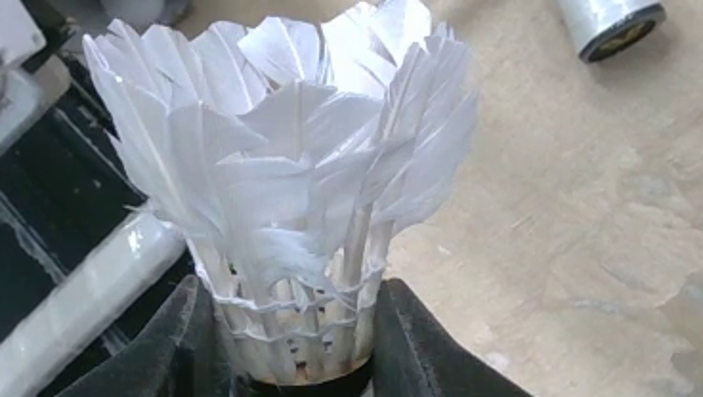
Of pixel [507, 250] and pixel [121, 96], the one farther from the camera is pixel [507, 250].
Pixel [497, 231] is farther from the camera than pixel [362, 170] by 186 millimeters.
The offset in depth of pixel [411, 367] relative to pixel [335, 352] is -30 millimeters.
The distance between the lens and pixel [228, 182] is 114 millimeters.
